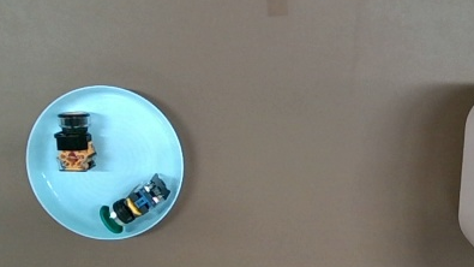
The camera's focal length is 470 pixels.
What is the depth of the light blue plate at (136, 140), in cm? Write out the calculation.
Physical size ≈ 18.3 cm
Opposite edges: (27, 162), (183, 162)
Size in pixels = 183 − 27 = 156 px
Distance from the camera = focal length × physical size / size in pixels = 470 × 18.3 / 156 = 55.1 cm
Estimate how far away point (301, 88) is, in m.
0.553
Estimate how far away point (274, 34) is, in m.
0.543
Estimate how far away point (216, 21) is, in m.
0.539
